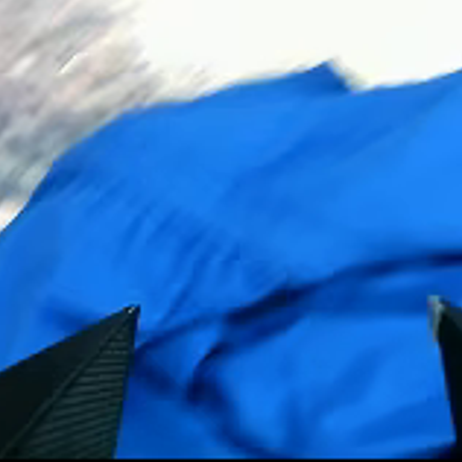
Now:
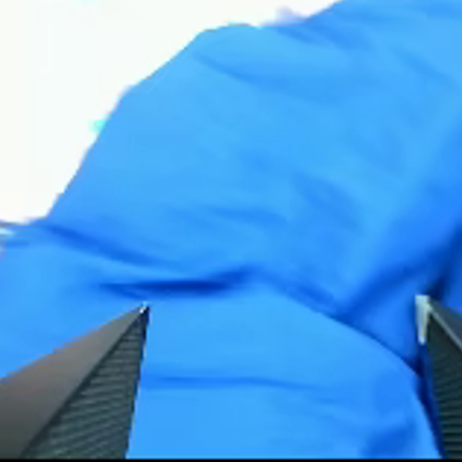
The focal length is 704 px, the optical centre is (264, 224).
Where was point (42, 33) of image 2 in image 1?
out of view
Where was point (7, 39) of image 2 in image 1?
out of view
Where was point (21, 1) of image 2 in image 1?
out of view
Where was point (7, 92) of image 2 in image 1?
out of view
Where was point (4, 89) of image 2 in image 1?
out of view
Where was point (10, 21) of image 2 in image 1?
out of view
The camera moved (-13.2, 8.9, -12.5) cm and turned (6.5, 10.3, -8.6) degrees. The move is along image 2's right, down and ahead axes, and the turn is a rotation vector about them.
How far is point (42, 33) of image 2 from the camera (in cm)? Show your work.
Match in image 1: out of view, so can't triangulate
Estimated depth ≈ 43.6 cm
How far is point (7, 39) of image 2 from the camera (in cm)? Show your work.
Match in image 1: out of view, so can't triangulate
Estimated depth ≈ 42.4 cm
